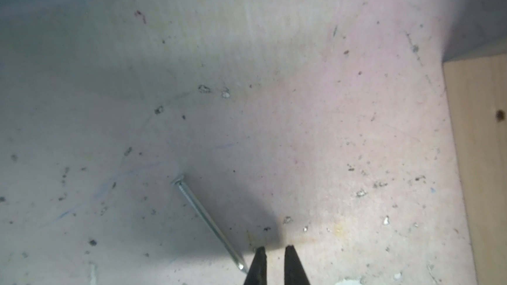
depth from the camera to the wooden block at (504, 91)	6.7 cm.
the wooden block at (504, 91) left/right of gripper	Right.
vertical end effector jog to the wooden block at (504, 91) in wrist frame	Up by 7.1 cm.
